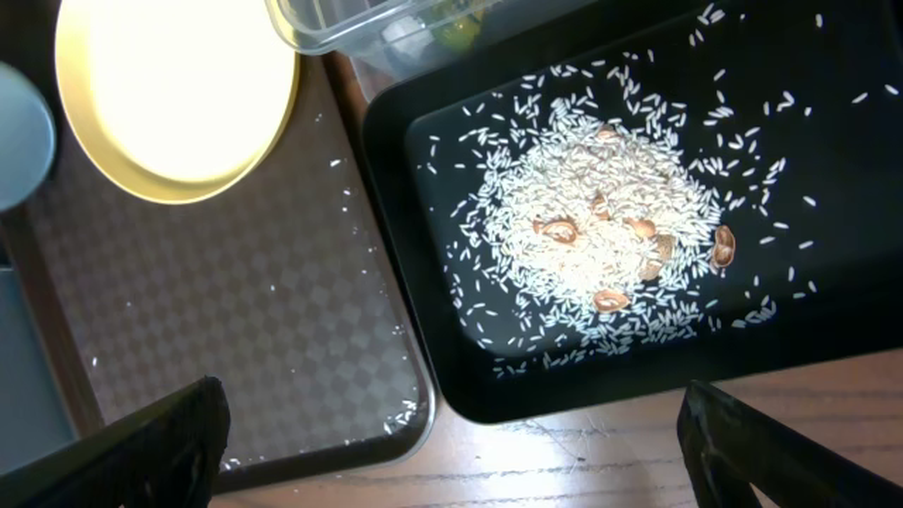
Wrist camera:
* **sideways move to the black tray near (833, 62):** 18.4 cm right.
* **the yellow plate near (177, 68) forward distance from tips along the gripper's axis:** 25.9 cm.
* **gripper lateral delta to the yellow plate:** 18.6 cm left.
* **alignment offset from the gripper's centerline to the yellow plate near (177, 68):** 18.6 cm left, then 5.7 cm up.
